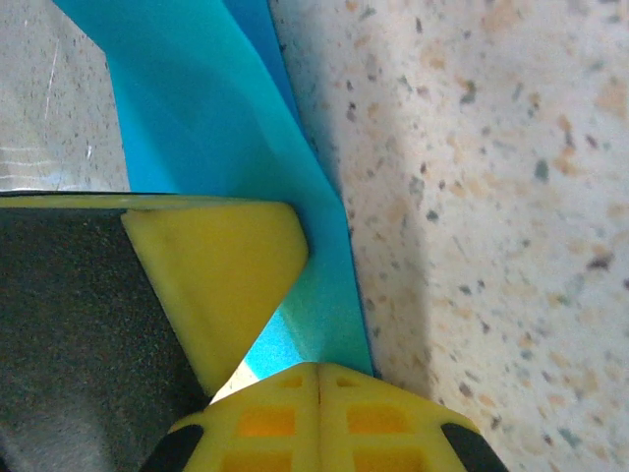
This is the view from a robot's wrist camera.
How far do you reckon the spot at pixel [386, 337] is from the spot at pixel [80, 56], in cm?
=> 19.5
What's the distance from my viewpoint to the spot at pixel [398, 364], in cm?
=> 8.0
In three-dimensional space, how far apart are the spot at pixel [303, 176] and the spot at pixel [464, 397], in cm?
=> 5.6
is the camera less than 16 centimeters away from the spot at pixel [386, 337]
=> Yes.
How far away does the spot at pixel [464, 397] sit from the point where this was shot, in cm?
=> 7.1
